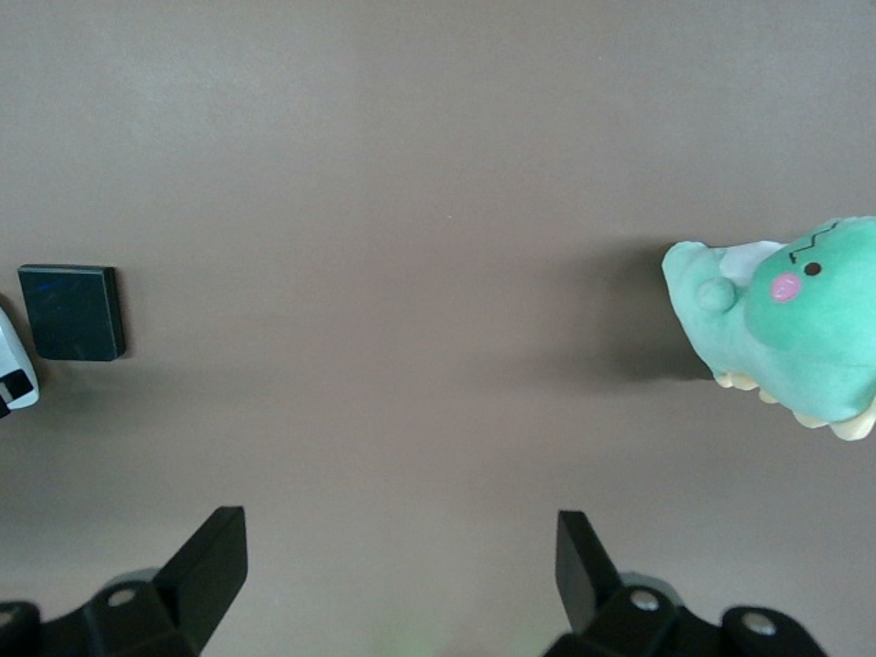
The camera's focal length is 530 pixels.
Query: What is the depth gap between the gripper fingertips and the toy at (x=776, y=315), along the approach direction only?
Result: Estimated 0.159 meters.
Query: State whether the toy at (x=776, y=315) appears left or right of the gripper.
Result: Should be right.
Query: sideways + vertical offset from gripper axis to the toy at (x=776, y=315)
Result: Move the gripper 0.215 meters to the right and 0.051 meters up.
